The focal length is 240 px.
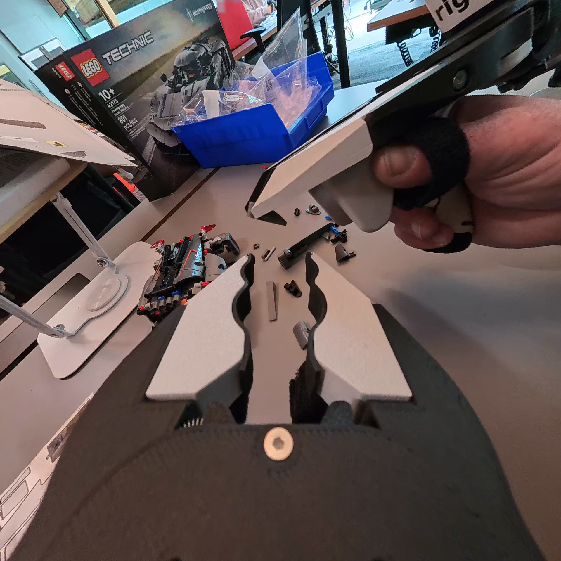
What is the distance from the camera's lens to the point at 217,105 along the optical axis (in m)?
0.446

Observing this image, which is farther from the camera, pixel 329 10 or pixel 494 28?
pixel 329 10

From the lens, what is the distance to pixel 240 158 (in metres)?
0.508

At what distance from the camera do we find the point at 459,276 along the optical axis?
0.213 m

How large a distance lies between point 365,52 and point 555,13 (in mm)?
4123

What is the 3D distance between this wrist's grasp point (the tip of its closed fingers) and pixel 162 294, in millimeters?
160

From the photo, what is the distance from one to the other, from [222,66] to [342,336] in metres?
0.777

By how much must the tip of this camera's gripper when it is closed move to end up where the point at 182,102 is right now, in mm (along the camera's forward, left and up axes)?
(380, 222, 386)

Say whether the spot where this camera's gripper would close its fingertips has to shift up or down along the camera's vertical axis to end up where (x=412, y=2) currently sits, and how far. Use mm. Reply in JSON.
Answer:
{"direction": "up", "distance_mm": 1363}

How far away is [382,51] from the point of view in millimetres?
2806

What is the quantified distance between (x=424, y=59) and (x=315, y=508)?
17.9 centimetres

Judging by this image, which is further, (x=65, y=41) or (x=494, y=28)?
(x=65, y=41)

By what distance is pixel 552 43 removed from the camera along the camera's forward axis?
0.417 feet

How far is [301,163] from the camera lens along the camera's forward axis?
111 millimetres

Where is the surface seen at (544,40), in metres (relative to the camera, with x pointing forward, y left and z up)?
(0.124, -0.139, 0.127)

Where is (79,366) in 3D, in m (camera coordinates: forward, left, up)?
(0.309, 0.264, -0.113)

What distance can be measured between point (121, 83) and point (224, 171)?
22.8 centimetres

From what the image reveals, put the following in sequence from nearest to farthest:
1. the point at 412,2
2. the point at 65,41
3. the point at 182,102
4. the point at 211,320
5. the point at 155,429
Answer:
the point at 155,429
the point at 211,320
the point at 182,102
the point at 412,2
the point at 65,41

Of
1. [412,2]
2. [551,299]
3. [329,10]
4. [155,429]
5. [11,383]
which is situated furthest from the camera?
[329,10]

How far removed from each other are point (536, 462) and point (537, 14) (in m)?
0.224

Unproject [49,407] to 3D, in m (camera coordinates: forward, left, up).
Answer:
(0.288, 0.283, -0.155)

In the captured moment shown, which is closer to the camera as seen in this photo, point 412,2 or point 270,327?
point 270,327

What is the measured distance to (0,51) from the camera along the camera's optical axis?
433.8 centimetres

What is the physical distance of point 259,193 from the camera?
12.3cm

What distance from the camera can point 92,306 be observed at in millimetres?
368

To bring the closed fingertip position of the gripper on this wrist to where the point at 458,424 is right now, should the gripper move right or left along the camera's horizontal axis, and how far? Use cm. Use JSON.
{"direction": "right", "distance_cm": 4.2}

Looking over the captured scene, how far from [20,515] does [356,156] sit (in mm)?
405
